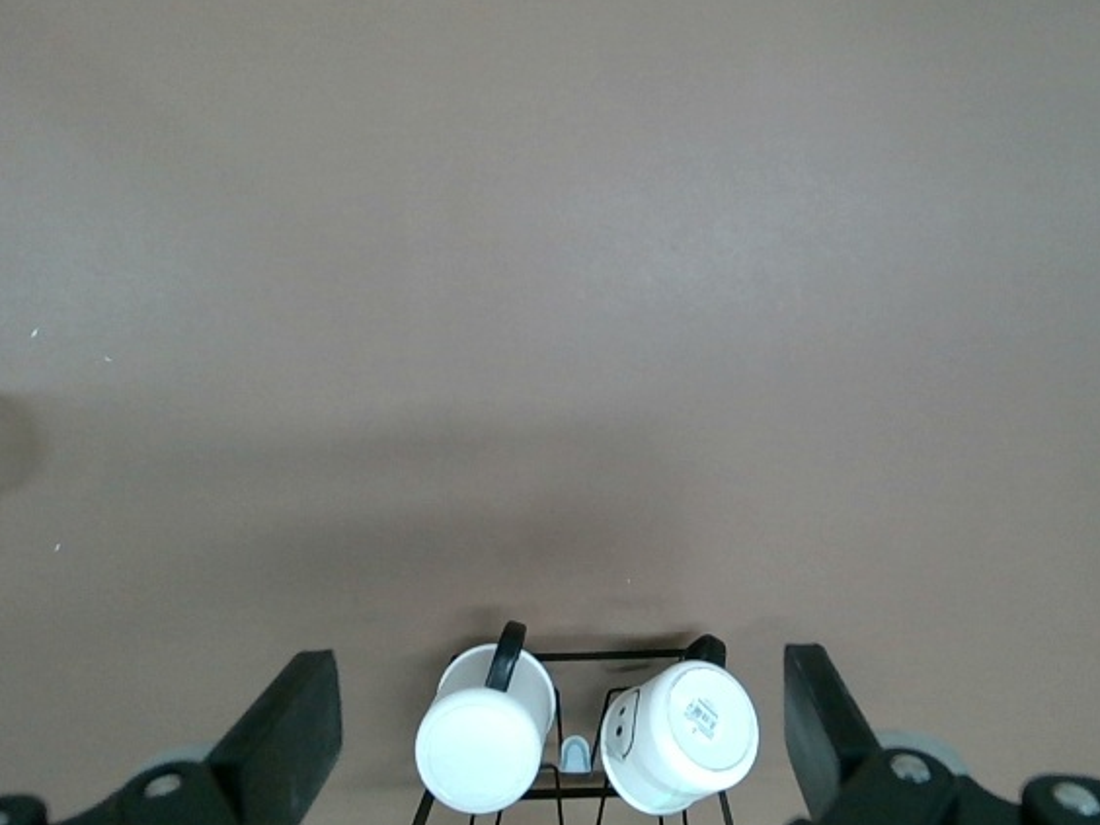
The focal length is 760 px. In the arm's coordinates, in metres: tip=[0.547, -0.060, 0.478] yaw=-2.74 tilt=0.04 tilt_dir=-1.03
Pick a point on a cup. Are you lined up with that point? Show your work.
Cup: at (679, 734)
Spot straight below the gripper: (599, 413)
Error right in the picture ~ 0.055 m
Error up in the picture ~ -0.210 m
Picture right, in the arm's axes = (cos(yaw), sin(yaw)) = (cos(-2.74), sin(-2.74)) = (-0.920, -0.391)
Picture up, in the arm's axes = (-sin(yaw), cos(yaw)) = (0.391, -0.920)
Move = error right * picture right + error up * picture up = 0.055 * (-0.920, -0.391) + (-0.210) * (0.391, -0.920) = (-0.133, 0.172) m
Target = tip + move = (0.547, -0.060) + (-0.133, 0.172) = (0.414, 0.112) m
Distance to move = sqrt((-0.133)**2 + 0.172**2) = 0.217 m
Lined up (within 0.02 m)? 0.217 >= 0.02, so no
